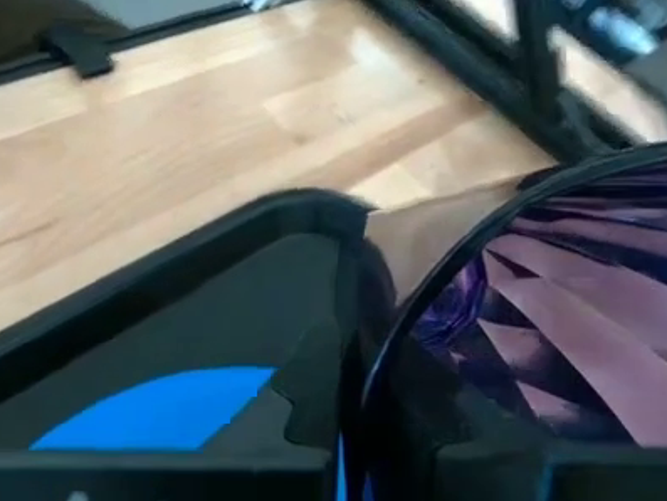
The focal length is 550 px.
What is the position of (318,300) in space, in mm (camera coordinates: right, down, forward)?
(-9, 27, 303)

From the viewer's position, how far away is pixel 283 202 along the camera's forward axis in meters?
0.307

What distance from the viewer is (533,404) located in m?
0.124

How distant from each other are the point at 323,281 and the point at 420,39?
0.892ft

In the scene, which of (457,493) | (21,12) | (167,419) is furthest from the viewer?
(21,12)

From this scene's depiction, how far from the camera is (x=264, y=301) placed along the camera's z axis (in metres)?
0.292

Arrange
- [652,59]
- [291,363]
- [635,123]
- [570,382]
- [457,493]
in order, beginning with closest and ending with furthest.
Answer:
[457,493]
[291,363]
[570,382]
[635,123]
[652,59]

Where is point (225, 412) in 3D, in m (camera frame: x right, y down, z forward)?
(-0.046, 0.070, 0.232)

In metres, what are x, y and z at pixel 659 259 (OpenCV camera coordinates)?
(0.069, 0.002, 0.122)

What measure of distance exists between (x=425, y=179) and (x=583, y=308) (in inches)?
10.52

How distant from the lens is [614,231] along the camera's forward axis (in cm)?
12.4

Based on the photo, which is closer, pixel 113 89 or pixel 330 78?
pixel 113 89

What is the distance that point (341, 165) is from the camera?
37.1 centimetres

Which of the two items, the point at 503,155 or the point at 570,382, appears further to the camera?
the point at 503,155

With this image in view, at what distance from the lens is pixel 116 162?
317 mm

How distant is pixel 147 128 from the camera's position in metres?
0.340

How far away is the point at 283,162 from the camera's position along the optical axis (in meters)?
0.356

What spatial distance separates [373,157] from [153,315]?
192 millimetres

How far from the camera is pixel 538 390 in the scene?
0.125 m

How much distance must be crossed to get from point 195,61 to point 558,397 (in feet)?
1.142

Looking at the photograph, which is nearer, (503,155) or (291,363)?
(291,363)

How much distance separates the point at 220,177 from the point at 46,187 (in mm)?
100

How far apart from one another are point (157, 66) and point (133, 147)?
8.1 centimetres
